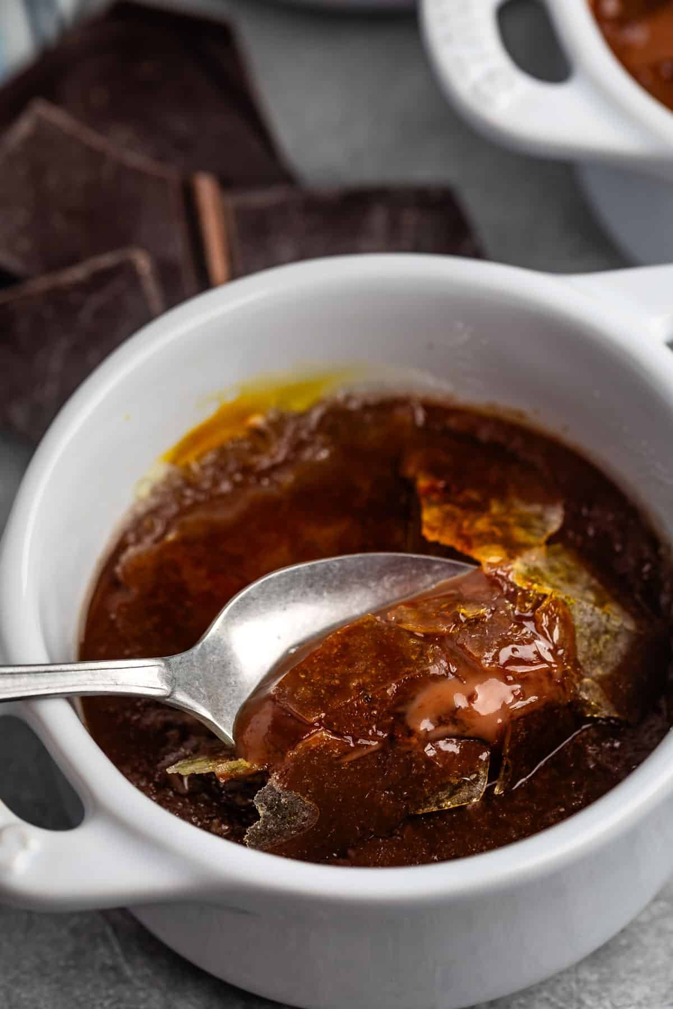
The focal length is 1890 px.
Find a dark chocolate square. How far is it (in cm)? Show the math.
Location: (341, 225)
Opposite edges: (226, 227), (466, 221)
Span in the image = √((466 - 226)² + (227 - 221)²) = 240 px
Physical span ≈ 4.8 cm
Distance from the camera = focal length × physical span / span in the image = 1890 × 4.8 / 240 = 37.8 cm
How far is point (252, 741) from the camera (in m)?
0.27
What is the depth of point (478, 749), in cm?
26.8
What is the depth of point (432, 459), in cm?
31.2
